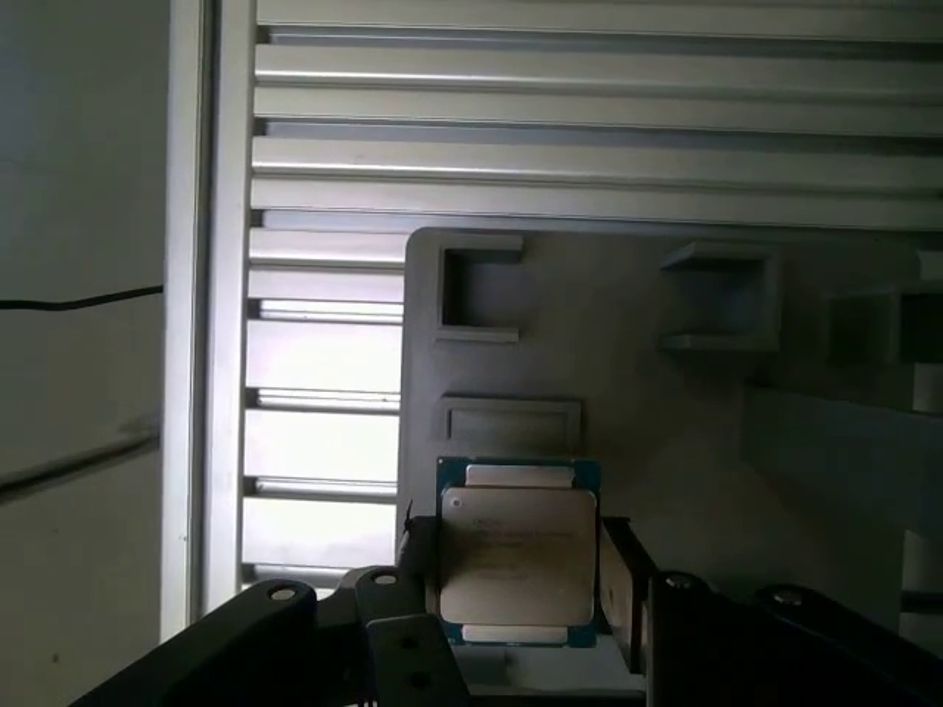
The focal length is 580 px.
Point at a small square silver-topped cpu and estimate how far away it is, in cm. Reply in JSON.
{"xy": [519, 545], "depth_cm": 15.6}
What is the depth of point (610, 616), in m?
0.138
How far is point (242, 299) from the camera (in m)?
0.255
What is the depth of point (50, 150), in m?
1.086
